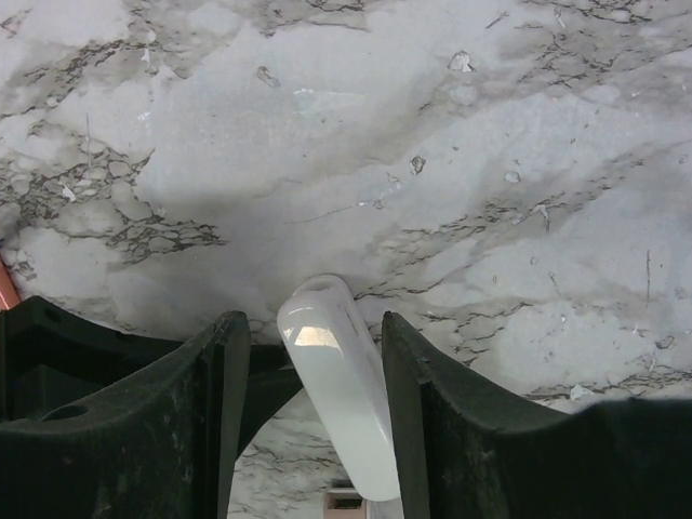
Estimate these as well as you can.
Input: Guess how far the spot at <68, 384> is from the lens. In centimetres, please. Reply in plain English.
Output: Measured from the camera, the spot at <68, 384> is 15.8 centimetres away.
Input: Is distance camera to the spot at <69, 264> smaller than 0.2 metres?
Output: No.
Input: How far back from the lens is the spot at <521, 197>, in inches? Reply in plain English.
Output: The camera is separated from the spot at <521, 197> by 8.2 inches.
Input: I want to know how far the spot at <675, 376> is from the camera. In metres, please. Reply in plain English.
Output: The distance between the lens and the spot at <675, 376> is 0.218 metres.
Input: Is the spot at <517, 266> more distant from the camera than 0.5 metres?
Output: No.
